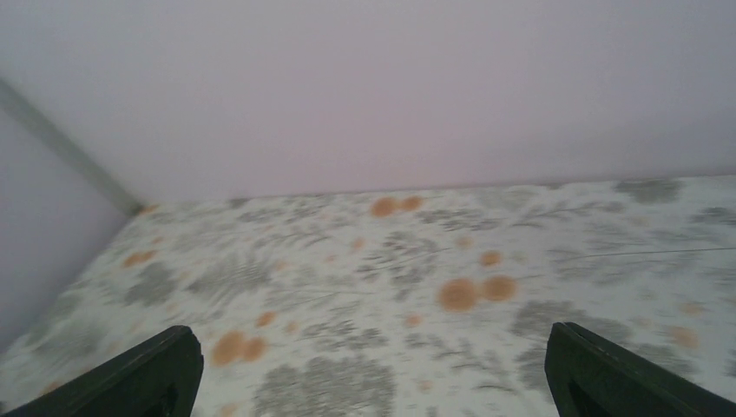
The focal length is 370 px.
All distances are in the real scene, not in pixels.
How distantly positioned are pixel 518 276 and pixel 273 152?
0.387 m

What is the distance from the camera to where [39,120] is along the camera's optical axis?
689 mm

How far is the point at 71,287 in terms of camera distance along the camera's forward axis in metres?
0.693

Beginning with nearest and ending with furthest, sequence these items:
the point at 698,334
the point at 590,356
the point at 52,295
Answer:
1. the point at 590,356
2. the point at 698,334
3. the point at 52,295

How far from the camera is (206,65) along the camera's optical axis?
480mm

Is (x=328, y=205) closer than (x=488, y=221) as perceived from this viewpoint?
No

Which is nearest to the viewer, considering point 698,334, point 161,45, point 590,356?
point 590,356

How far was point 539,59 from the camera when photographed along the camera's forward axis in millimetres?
345

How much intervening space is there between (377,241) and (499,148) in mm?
185

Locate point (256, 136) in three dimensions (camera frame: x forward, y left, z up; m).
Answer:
(0.553, 0.168, 0.111)

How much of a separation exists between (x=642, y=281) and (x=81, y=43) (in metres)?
0.737

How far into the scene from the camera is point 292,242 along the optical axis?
1.772ft

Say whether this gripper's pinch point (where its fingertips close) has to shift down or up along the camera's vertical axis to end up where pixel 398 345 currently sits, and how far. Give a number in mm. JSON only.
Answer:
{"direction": "down", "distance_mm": 97}

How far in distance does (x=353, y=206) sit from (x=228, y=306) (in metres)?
0.218

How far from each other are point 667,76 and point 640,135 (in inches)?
2.48

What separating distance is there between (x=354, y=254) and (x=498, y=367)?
22.0cm

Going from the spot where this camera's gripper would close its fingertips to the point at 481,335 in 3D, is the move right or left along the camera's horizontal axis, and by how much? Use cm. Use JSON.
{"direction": "right", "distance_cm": 10.0}

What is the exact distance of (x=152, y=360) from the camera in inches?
3.04

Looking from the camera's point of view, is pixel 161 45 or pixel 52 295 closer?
pixel 161 45

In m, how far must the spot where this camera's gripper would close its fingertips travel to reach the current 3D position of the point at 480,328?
0.280

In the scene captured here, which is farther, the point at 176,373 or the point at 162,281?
the point at 162,281

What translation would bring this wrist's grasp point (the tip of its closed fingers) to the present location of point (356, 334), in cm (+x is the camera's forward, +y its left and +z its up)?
(29.7, 1.6, -9.5)

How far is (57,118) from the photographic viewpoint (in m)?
0.686

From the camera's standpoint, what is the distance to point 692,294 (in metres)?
0.299

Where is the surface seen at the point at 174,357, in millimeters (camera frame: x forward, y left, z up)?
(85, 45, -33)

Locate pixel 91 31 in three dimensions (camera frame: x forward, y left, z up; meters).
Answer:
(0.498, 0.376, 0.243)

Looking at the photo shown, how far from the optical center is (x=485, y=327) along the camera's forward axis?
0.345 metres
